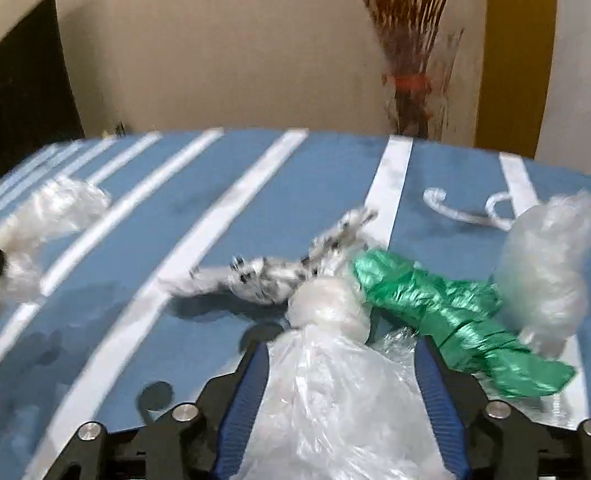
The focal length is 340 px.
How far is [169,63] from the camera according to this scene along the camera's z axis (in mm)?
898

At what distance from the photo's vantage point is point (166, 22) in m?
0.813

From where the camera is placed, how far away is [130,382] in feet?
0.564

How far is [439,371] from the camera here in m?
0.084

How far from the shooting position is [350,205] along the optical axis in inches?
11.14

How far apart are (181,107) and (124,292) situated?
0.909 m

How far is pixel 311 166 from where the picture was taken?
34.8cm

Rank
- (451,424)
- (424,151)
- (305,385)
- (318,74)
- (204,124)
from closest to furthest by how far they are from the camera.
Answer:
1. (451,424)
2. (305,385)
3. (424,151)
4. (318,74)
5. (204,124)

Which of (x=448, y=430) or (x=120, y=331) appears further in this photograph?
(x=120, y=331)

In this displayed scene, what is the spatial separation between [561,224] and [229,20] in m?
0.905

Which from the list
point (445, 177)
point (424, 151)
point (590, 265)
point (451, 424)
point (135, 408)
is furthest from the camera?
point (424, 151)

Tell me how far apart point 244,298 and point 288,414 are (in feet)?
0.311

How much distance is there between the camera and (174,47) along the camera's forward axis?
33.81 inches

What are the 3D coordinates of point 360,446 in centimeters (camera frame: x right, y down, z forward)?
(1.9, 6.7, 9.5)

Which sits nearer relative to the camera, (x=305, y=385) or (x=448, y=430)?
(x=448, y=430)

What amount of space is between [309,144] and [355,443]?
347 mm

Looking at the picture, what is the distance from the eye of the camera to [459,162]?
326 mm

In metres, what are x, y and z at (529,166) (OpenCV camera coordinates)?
(0.257, -0.087, 0.311)

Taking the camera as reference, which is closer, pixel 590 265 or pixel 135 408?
pixel 135 408

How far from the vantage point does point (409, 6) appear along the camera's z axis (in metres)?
0.353

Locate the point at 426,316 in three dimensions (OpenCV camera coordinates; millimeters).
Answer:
(61, 36, 151)

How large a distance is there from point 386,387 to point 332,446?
28mm

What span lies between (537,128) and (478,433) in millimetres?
832
